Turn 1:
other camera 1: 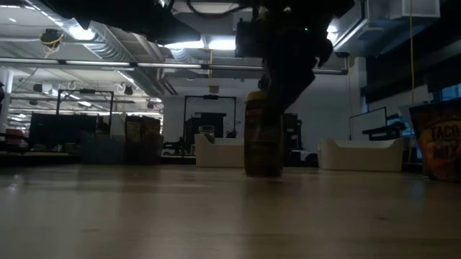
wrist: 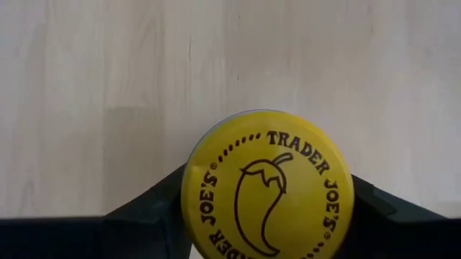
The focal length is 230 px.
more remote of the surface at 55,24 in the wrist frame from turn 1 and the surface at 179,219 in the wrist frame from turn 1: the surface at 55,24 in the wrist frame from turn 1
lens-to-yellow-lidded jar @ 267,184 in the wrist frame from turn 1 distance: 60 millimeters
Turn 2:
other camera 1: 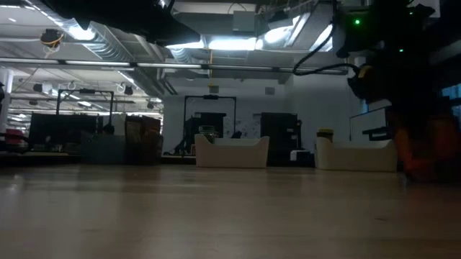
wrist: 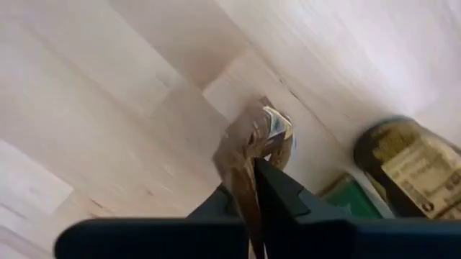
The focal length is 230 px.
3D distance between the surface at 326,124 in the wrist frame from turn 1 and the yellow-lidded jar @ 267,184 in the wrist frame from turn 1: 127 millimeters
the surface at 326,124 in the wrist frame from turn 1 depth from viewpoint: 170 millimeters
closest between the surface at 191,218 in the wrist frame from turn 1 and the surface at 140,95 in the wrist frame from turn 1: the surface at 191,218 in the wrist frame from turn 1
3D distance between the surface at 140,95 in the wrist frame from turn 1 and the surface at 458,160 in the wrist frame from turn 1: 237 millimeters
